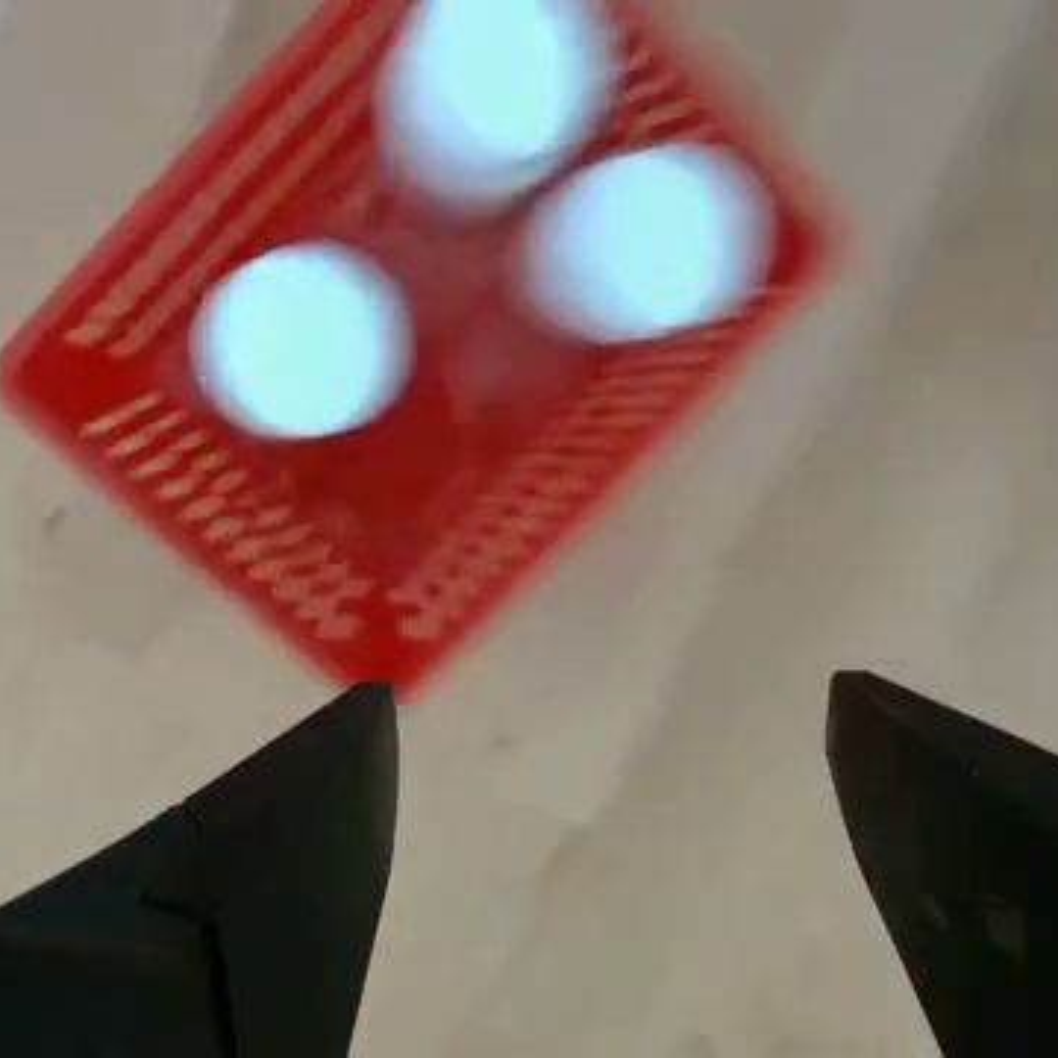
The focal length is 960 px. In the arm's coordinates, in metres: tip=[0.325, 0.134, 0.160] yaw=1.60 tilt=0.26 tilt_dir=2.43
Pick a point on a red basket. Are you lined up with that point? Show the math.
Red basket: at (371, 530)
Where the gripper would land: (458, 518)
Gap right in the image ≈ -0.024 m
Gap up in the image ≈ -0.002 m
Image right, in the arm's axes = (cos(yaw), sin(yaw)) = (cos(1.60), sin(1.60)) = (-0.029, 1.000)
Image up, in the arm's axes = (-sin(yaw), cos(yaw)) = (-1.000, -0.029)
Move = gap right × image right + gap up × image up = -0.024 × (-0.029, 1.000) + (-0.002) × (-1.000, -0.029) = (0.003, -0.024) m
New position = tip + move = (0.325, 0.134) + (0.003, -0.024) = (0.328, 0.110) m
Length of the move = √(0.003² + (-0.024)²) = 0.024 m
Lined up (within 0.02 m)? 0.024 ≥ 0.02, so no
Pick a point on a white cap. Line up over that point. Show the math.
White cap: at (298, 327)
Where the gripper would land: (458, 518)
Gap right in the image ≈ -0.039 m
Gap up in the image ≈ 0.049 m
Image right, in the arm's axes = (cos(yaw), sin(yaw)) = (cos(1.60), sin(1.60)) = (-0.029, 1.000)
Image up, in the arm's axes = (-sin(yaw), cos(yaw)) = (-1.000, -0.029)
Move = gap right × image right + gap up × image up = -0.039 × (-0.029, 1.000) + 0.049 × (-1.000, -0.029) = (-0.048, -0.040) m
New position = tip + move = (0.325, 0.134) + (-0.048, -0.040) = (0.277, 0.094) m
Length of the move = √((-0.048)² + (-0.040)²) = 0.062 m
Lined up before the move (within 0.02 m)? 0.062 ≥ 0.02, so no
